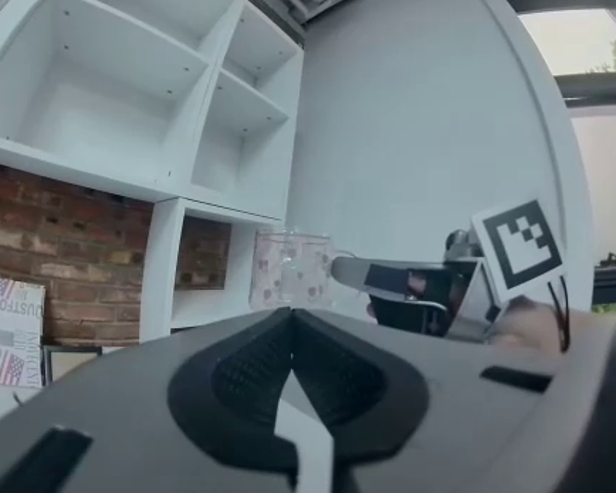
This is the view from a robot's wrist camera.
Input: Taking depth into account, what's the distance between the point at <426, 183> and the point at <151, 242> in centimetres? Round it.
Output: Around 88 centimeters.
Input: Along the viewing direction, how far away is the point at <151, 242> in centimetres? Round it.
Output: The point at <151, 242> sits about 48 centimeters away.
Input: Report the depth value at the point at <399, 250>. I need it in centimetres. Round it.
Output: Depth: 75 centimeters.
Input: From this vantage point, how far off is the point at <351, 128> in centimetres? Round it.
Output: 87 centimeters or so.
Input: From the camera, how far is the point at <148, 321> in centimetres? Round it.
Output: Around 45 centimeters.
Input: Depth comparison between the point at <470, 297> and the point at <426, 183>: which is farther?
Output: It's the point at <426, 183>.
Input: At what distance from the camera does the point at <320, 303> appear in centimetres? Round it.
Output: 22 centimeters from the camera.
